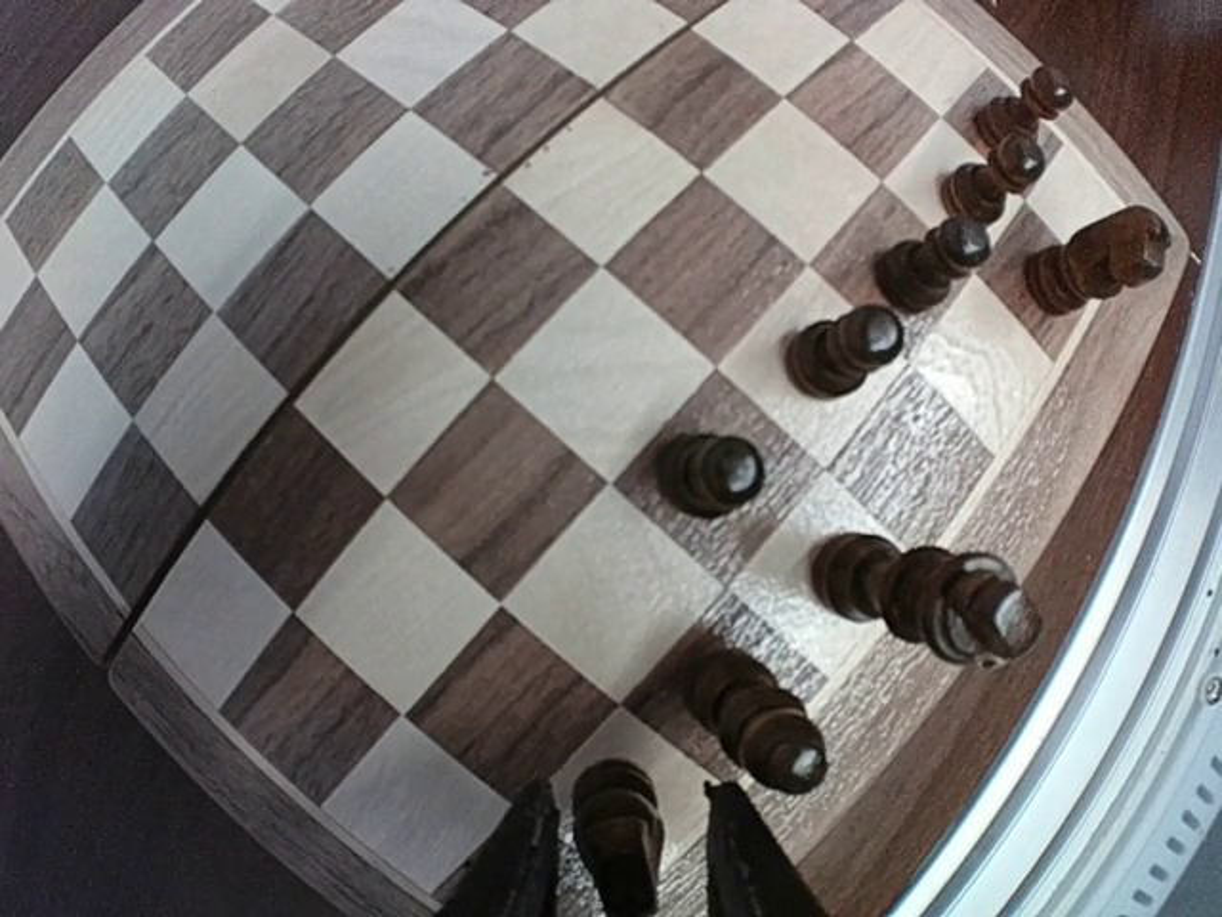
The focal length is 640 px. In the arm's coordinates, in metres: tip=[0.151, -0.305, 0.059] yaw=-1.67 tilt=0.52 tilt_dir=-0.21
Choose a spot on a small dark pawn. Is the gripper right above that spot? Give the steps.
Small dark pawn: at (833, 354)
Where the gripper would land: (635, 811)
Error right in the image ≈ 0.035 m
Error up in the image ≈ 0.075 m
Image right, in the arm's axes = (cos(yaw), sin(yaw)) = (cos(-1.67), sin(-1.67)) = (-0.099, -0.995)
Image up, in the arm's axes = (-sin(yaw), cos(yaw)) = (0.995, -0.099)
Move = error right × image right + error up × image up = 0.035 × (-0.099, -0.995) + 0.075 × (0.995, -0.099) = (0.071, -0.042) m
New position = tip + move = (0.151, -0.305) + (0.071, -0.042) = (0.222, -0.347) m
Distance to move = √(0.071² + (-0.042)²) = 0.082 m
Lined up (within 0.02 m)? 0.082 ≥ 0.02, so no
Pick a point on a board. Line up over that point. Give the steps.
Board: at (371, 314)
Where the gripper would land: (635, 811)
Error right in the image ≈ -0.051 m
Error up in the image ≈ 0.087 m
Image right, in the arm's axes = (cos(yaw), sin(yaw)) = (cos(-1.67), sin(-1.67)) = (-0.099, -0.995)
Image up, in the arm's axes = (-sin(yaw), cos(yaw)) = (0.995, -0.099)
Move = error right × image right + error up × image up = -0.051 × (-0.099, -0.995) + 0.087 × (0.995, -0.099) = (0.092, 0.042) m
New position = tip + move = (0.151, -0.305) + (0.092, 0.042) = (0.243, -0.263) m
Distance to move = √(0.092² + 0.042²) = 0.101 m
Lined up before moving (within 0.02 m)? 0.101 ≥ 0.02, so no
